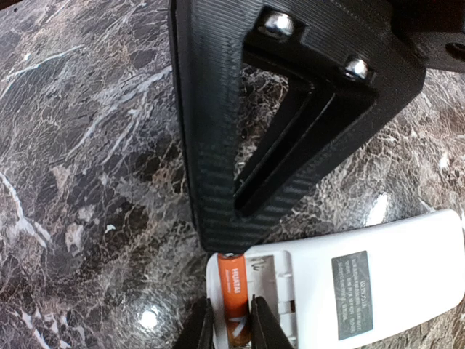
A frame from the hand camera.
Where along the depth axis is the battery at [231, 265], counting from the camera in cm? Tell me briefly.

Depth: 8.5 centimetres.

What horizontal-and-vertical displacement aligns the gripper with the battery at [231, 265] in cm? Answer in a sentence.

Translate 0.1 centimetres left and 2.3 centimetres up.

